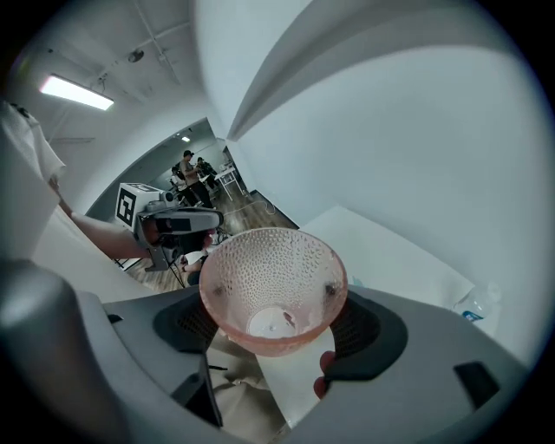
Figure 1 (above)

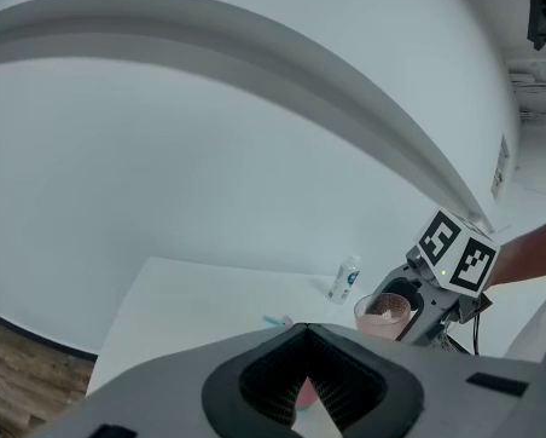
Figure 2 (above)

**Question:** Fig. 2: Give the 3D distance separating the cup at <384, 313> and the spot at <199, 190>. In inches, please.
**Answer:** Around 23.1 inches, point to point.

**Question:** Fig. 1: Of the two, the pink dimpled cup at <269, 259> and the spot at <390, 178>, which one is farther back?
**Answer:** It would be the spot at <390, 178>.

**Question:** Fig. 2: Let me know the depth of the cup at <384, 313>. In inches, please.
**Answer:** The camera is 8.8 inches from the cup at <384, 313>.

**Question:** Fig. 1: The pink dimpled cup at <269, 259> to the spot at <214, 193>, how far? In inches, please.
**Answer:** About 182.5 inches.

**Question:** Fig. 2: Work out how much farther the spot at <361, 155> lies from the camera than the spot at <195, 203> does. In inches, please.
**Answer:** Around 3.7 inches deeper.

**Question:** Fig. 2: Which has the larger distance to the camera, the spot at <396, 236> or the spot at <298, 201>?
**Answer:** That's the spot at <396, 236>.

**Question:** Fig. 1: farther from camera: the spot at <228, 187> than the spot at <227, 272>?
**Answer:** yep

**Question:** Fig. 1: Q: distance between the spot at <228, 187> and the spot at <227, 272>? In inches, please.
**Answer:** About 168.6 inches, straight-line.

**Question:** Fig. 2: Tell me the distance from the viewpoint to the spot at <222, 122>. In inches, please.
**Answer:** Close to 21.4 inches.

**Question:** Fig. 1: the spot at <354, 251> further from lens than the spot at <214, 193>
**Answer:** nope

